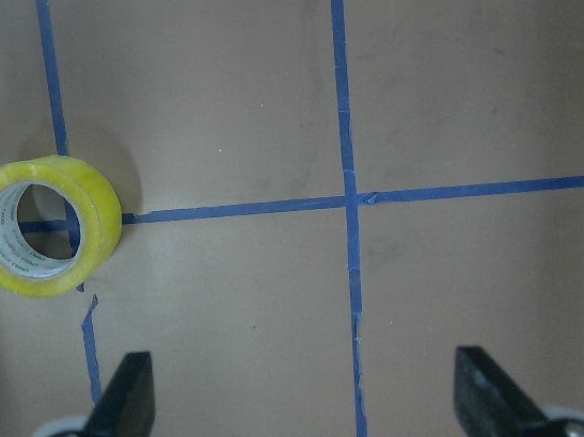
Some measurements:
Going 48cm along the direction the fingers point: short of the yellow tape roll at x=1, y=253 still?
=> No
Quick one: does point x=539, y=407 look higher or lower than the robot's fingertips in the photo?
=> Lower
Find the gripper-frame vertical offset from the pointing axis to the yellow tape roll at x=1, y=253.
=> Down by 3.0cm
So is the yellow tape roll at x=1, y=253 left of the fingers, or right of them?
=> Left
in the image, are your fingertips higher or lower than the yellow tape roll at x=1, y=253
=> Lower
